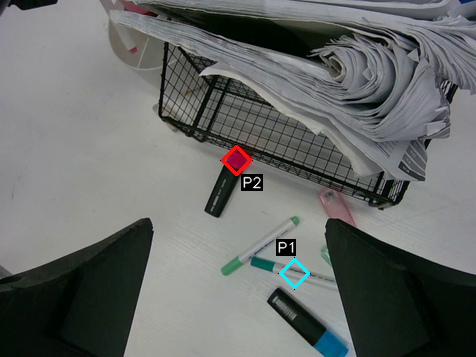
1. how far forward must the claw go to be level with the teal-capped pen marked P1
The teal-capped pen marked P1 is 7.3 cm ahead.
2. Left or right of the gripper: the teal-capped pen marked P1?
I'd say right.
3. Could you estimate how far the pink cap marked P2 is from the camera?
The pink cap marked P2 sits about 39.8 cm away.
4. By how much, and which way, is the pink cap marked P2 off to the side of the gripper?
Around 0.3 cm left.
